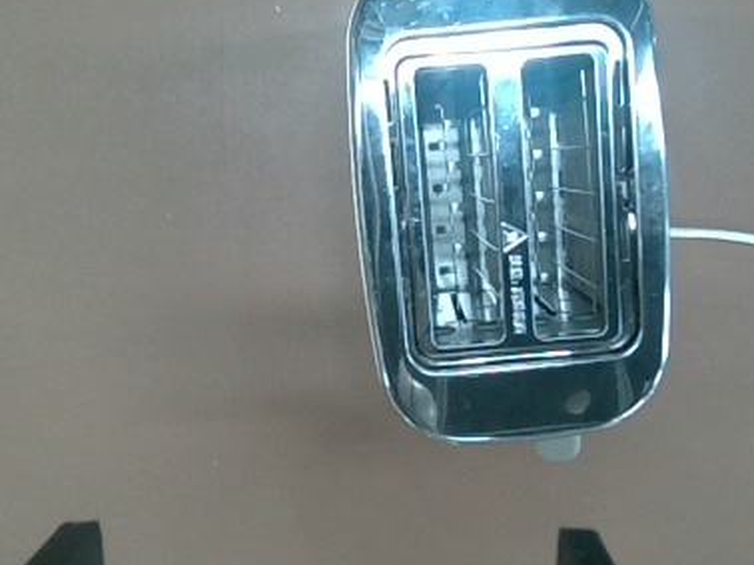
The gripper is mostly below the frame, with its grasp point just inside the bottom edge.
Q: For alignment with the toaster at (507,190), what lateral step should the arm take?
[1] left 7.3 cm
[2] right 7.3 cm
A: 2
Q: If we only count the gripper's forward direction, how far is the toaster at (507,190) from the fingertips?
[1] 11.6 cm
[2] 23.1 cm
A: 2
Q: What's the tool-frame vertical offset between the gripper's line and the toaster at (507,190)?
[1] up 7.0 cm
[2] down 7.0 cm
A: 1
